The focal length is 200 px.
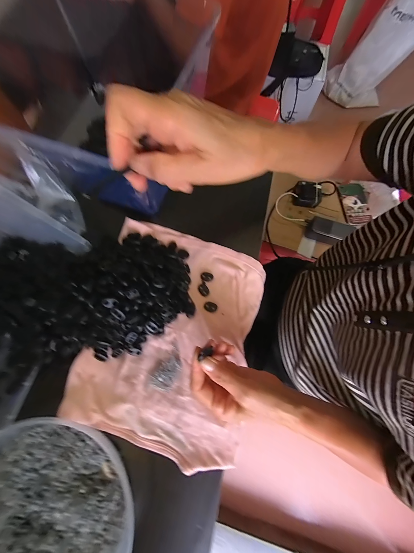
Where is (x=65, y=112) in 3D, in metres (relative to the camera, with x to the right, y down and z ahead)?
(-0.433, -0.499, 0.622)

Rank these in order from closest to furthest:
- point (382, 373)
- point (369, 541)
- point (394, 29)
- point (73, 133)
point (382, 373)
point (73, 133)
point (369, 541)
point (394, 29)

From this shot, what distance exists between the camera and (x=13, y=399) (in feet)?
0.957

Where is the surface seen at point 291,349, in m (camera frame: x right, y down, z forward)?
(0.160, 0.137, 0.384)

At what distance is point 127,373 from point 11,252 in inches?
10.86

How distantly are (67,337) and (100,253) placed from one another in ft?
0.433

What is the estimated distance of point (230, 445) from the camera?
28.1cm

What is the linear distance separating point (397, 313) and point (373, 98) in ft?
6.299

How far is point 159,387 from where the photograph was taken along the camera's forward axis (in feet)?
0.976

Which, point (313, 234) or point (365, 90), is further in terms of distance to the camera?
point (365, 90)

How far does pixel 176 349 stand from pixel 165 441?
0.405ft

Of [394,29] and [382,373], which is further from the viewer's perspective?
[394,29]

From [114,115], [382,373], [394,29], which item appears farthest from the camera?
[394,29]

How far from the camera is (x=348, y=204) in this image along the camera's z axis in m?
0.665

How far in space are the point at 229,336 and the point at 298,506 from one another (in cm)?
121.5

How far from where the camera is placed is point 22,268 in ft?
1.090

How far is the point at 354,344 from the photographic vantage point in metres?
0.262

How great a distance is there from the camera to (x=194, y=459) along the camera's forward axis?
0.894ft

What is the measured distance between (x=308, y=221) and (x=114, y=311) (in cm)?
60.0

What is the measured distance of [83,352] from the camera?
0.995 feet

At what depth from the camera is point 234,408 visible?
23.1 centimetres

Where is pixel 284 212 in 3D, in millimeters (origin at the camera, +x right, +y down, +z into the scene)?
(258, -212, 676)
